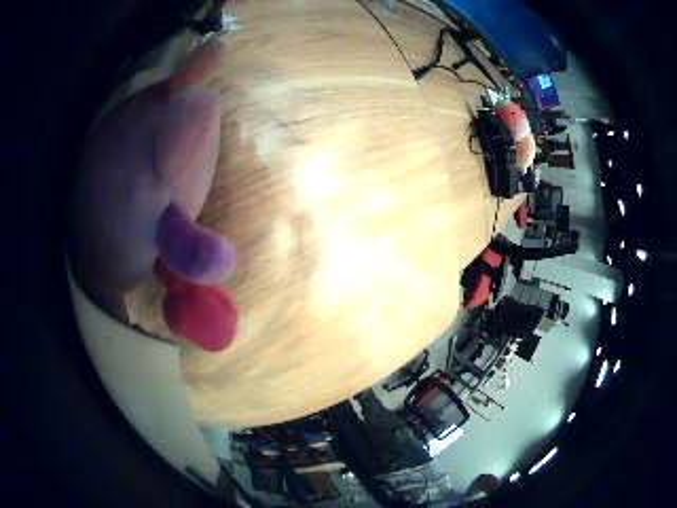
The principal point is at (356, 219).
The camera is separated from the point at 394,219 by 5 in.
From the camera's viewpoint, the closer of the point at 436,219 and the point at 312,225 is the point at 312,225.
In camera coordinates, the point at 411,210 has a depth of 5 in.
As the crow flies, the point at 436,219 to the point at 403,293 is 3 in.
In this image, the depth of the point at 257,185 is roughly 3 in.
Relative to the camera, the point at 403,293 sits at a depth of 6 in.
